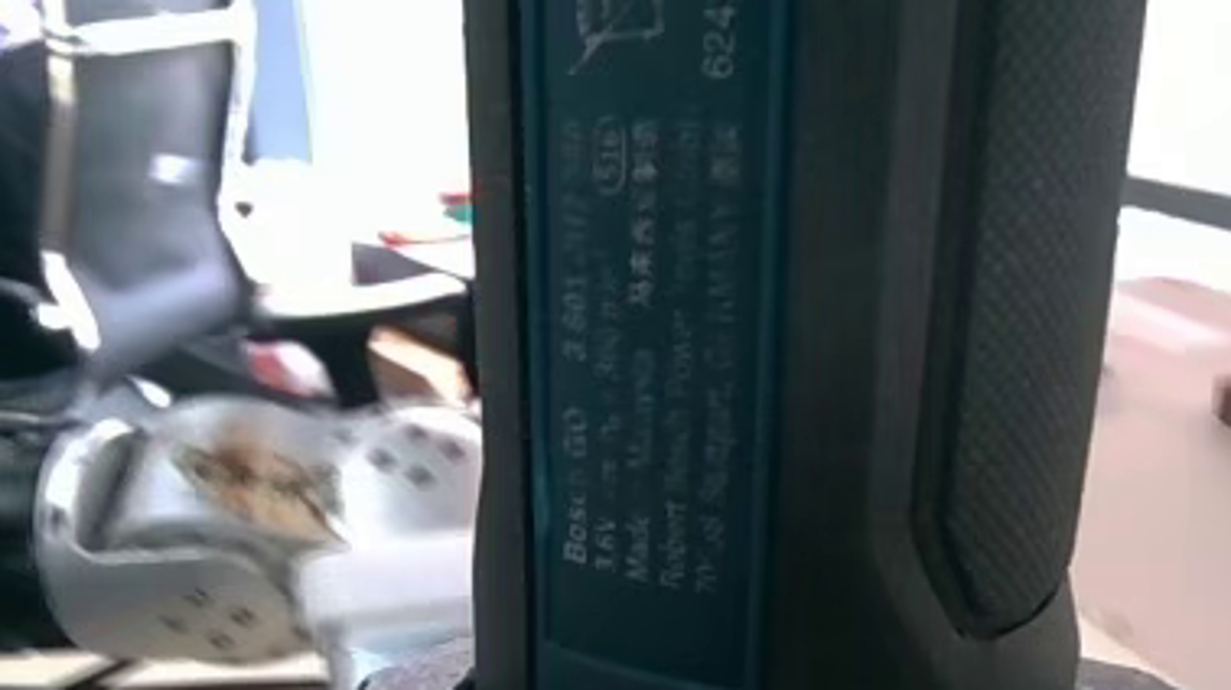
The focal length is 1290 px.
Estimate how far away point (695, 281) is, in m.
0.061
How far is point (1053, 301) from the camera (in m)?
0.065
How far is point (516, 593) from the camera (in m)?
0.072
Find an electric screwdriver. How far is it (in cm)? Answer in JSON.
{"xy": [806, 21], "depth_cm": 5.8}
